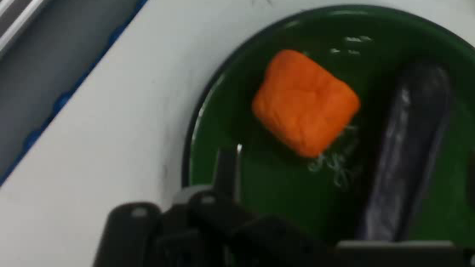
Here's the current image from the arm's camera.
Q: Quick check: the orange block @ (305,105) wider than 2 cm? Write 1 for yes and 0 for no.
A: 1
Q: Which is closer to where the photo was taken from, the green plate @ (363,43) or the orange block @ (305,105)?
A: the orange block
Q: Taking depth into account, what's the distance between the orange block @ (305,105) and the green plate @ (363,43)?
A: Around 82 mm, point to point.
